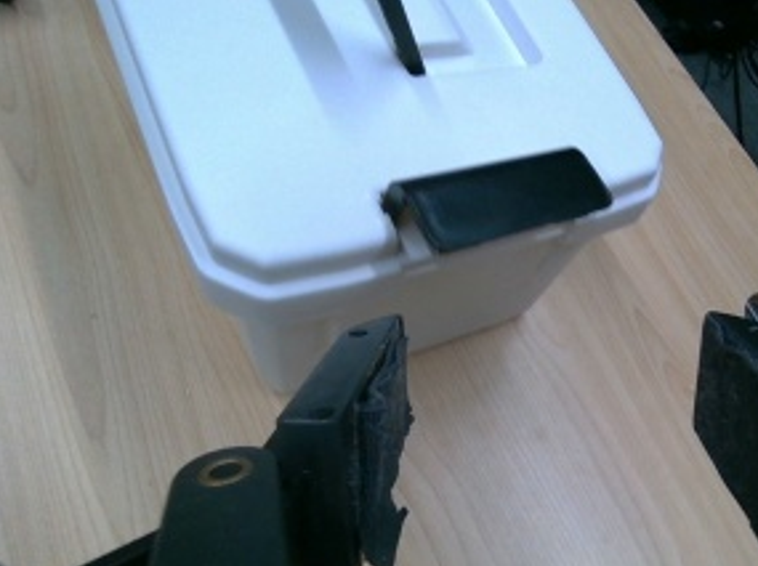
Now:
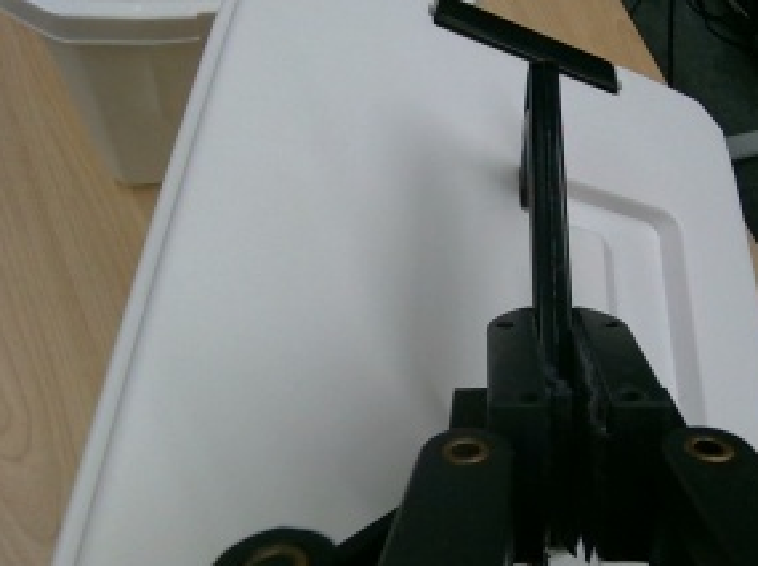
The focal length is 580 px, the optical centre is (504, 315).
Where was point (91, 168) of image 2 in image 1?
[239, 378]
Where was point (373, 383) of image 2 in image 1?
out of view
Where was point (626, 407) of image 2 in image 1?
on the gripper
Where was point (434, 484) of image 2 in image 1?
on the gripper
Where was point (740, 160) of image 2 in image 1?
out of view
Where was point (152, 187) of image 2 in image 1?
hidden
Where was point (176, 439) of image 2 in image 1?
out of view
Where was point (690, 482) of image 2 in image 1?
on the gripper
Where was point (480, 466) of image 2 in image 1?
on the gripper
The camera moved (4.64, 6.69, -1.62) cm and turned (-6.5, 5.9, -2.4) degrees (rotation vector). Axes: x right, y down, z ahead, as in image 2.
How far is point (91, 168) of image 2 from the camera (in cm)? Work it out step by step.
Same point in image 1: (239, 378)
Lens distortion: small
Without the rotation = (239, 378) rotated by (6.5, -5.9, 2.4) degrees = (163, 301)
Parallax in y = 301 - 168 = 133 px
Pixels from centre = 301 - 315 = -14 px
Depth = (focal length × move down - pixels from centre × move ahead) / parallax = (580 × 6.69 - (-14) × (-1.62)) / 133 = (3880.2 - 22.68) / 133 = 3857.52 / 133 = 29.0 cm
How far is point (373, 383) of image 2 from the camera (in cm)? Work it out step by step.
Same point in image 1: out of view, so can't triangulate
Estimated depth ≈ 15.5 cm
